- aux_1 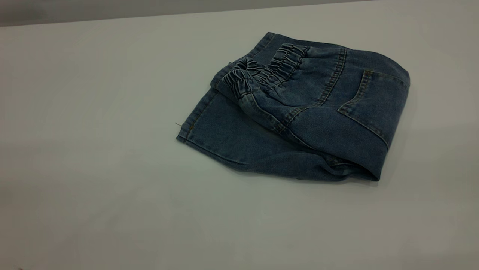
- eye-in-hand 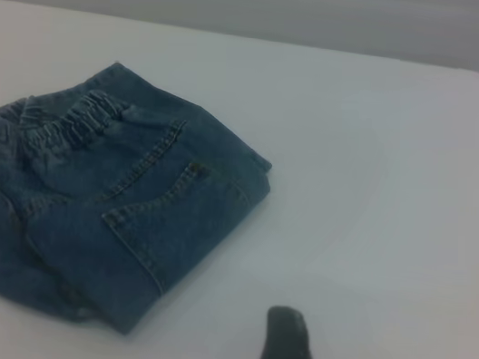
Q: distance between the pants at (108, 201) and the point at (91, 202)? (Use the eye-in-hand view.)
0.7 inches.
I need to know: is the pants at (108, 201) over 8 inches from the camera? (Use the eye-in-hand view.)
Yes.
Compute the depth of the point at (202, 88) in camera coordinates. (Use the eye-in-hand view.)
26.8 inches.
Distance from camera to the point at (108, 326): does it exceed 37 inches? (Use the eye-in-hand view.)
No.
